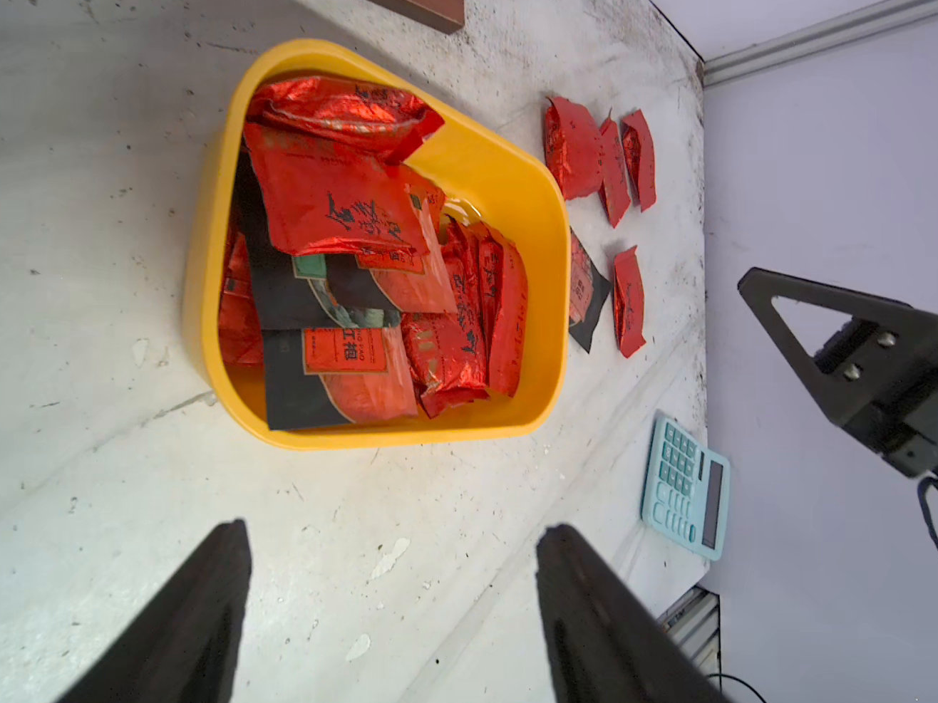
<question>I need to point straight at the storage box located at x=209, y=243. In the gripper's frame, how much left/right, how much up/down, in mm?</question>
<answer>Left 69 mm / up 20 mm</answer>
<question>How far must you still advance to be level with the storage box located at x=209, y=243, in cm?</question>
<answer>9.8 cm</answer>
